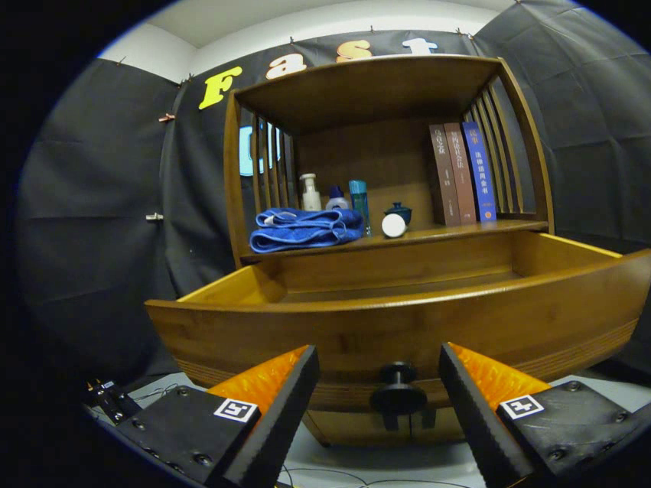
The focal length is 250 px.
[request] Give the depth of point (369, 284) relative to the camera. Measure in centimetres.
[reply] 46.7
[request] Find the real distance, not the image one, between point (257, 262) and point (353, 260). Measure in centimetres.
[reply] 17.7
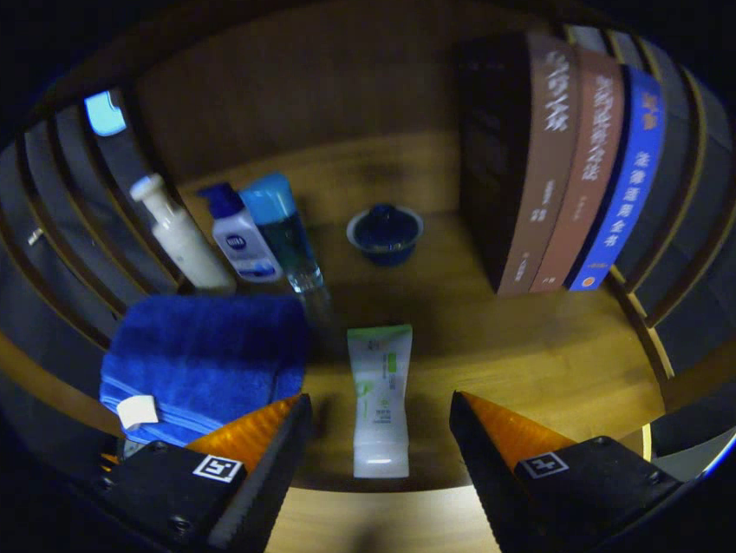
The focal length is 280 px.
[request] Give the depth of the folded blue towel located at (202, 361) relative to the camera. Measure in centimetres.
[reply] 17.4
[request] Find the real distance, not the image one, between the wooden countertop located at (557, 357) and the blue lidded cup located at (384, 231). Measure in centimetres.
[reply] 20.5
